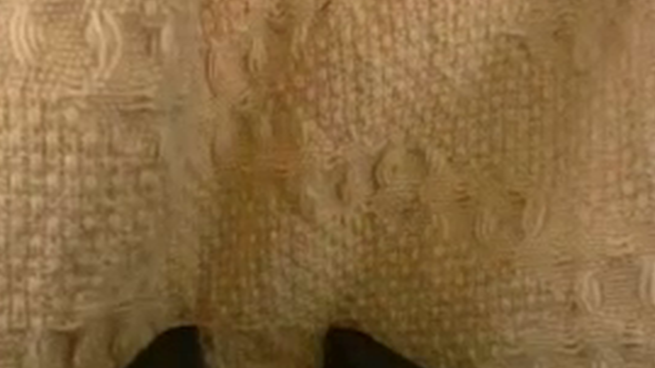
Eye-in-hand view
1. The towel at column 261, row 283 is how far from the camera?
Around 4.1 inches.
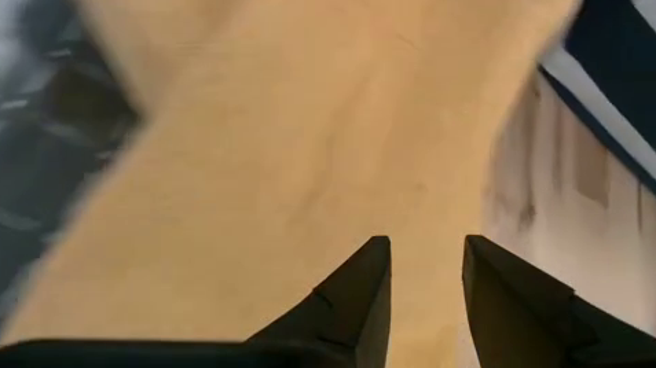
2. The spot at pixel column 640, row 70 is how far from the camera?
Around 11.9 inches.
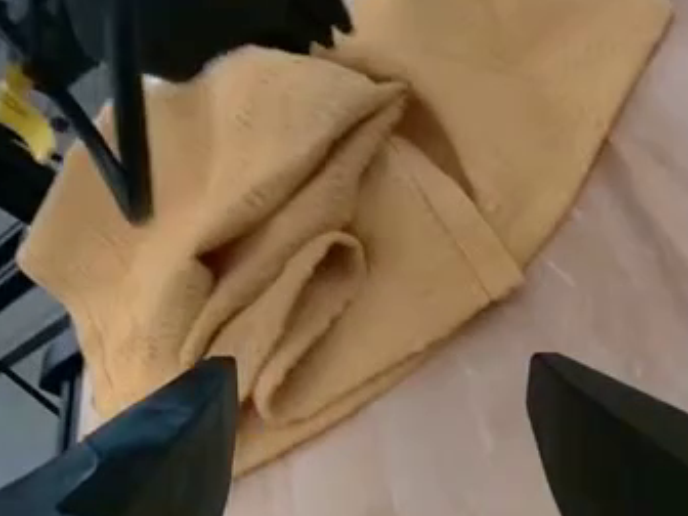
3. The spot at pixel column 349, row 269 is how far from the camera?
Around 11.3 inches.
